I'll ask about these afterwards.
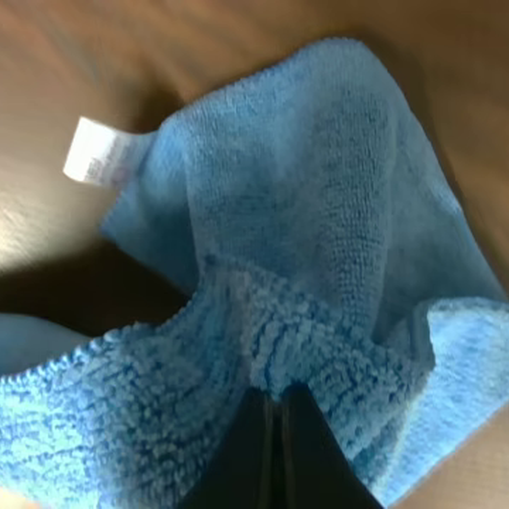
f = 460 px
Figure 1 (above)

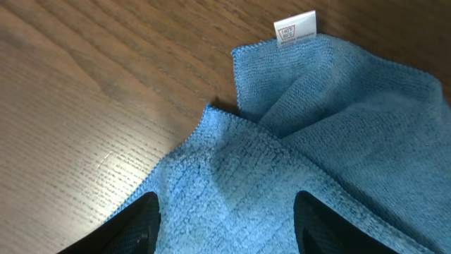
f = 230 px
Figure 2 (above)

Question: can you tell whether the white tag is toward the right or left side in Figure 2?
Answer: Right.

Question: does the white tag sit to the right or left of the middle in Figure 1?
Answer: Left.

